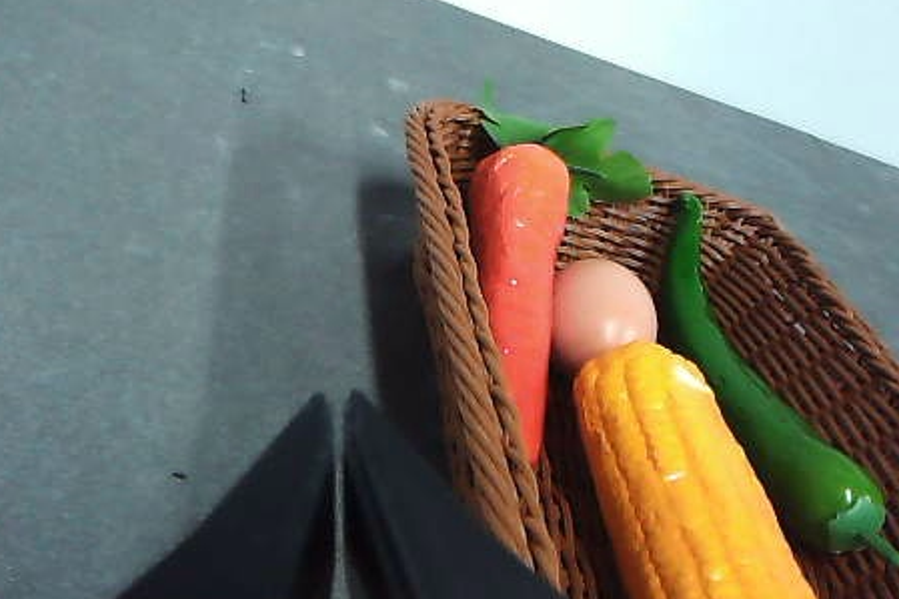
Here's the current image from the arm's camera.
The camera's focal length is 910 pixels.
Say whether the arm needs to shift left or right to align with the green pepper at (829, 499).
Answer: Right.
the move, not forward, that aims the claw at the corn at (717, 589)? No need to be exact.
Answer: 96 millimeters right and 105 millimeters down, roughly.
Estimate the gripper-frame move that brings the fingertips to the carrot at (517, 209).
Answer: Move the gripper 68 millimeters right, 56 millimeters down and 224 millimeters forward.
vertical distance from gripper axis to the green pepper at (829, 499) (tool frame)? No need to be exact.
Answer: Estimate: 127 millimeters down.
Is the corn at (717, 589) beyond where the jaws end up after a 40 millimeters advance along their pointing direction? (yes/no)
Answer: Yes
